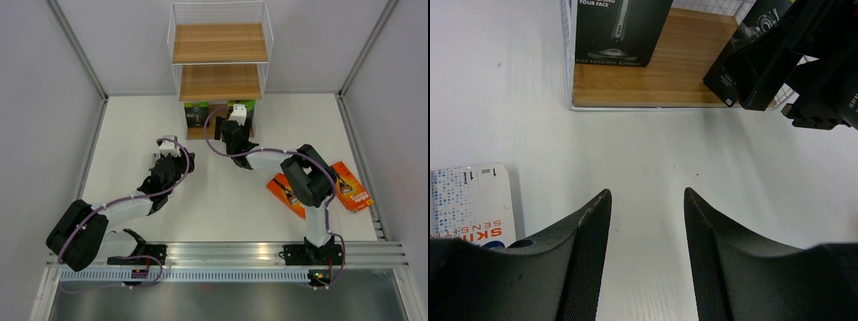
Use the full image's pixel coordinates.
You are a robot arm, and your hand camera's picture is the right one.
Compute the distance along the gripper's forward axis from the finger tips to the blister pack located at <470, 201>.

The blister pack located at <470, 201> is 1.1 inches ahead.

For the next grasp on the blister pack located at <470, 201>, shift left or shift right?

Pretty sure it's left.

